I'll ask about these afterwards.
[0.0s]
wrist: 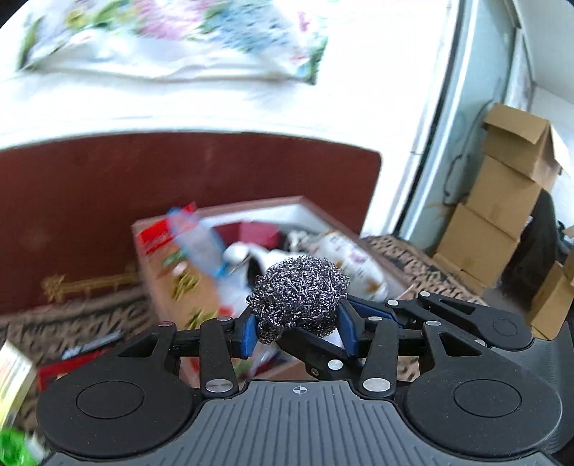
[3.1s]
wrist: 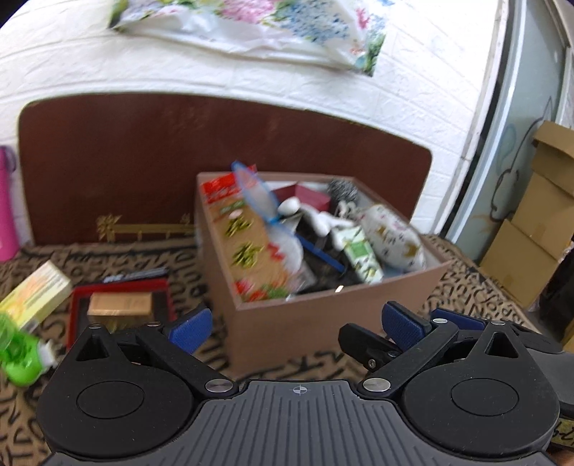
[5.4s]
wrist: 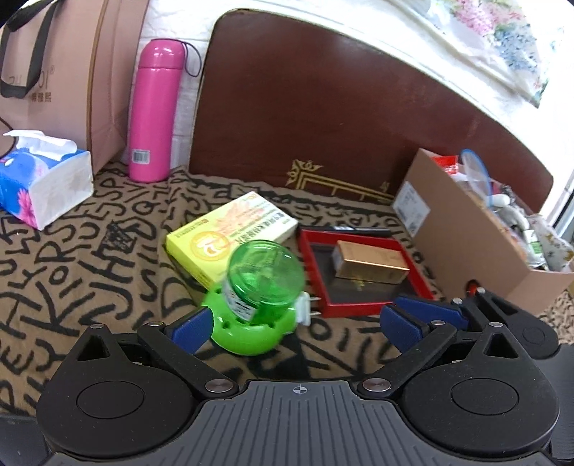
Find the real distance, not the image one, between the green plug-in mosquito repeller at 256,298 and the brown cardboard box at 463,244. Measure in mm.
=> About 273 mm.
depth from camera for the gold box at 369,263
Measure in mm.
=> About 267 mm.
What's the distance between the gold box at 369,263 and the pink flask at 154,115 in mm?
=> About 319 mm.
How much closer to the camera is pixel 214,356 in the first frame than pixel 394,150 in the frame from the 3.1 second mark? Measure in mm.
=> 453 mm.
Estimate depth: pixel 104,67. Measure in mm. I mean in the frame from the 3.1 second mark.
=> About 257 mm.
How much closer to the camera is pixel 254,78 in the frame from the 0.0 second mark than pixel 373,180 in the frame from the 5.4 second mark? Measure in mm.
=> 74 mm.
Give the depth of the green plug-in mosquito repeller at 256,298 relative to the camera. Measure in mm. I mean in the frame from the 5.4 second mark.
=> About 138 mm.
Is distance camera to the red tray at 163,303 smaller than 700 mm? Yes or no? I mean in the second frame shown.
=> Yes.
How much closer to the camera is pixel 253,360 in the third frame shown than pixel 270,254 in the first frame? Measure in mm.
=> 159 mm.
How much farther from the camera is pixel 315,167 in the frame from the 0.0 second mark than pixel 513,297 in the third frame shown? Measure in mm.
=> 273 mm.
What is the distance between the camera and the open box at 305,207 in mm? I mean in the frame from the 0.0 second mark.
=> About 480 mm.
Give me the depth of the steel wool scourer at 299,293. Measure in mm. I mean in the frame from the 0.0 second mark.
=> About 135 mm.
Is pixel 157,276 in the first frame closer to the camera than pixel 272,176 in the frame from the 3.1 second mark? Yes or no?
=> Yes.
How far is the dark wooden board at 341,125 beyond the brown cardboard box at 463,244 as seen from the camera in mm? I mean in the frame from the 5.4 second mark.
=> About 86 mm.
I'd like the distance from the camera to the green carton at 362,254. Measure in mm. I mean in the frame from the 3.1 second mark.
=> About 342 mm.
